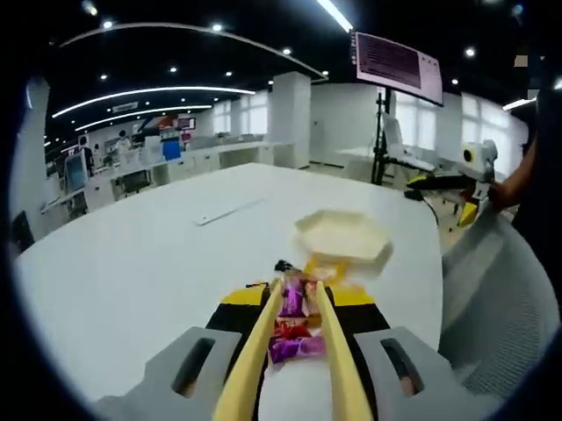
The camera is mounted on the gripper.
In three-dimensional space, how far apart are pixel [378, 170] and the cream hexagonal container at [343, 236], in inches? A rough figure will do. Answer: 32
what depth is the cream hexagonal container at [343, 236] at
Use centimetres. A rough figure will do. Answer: 43
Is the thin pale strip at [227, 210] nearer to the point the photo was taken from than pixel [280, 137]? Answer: Yes
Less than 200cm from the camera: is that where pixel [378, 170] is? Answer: Yes
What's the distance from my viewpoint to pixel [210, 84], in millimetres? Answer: 4249
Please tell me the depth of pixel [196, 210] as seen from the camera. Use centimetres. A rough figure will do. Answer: 55
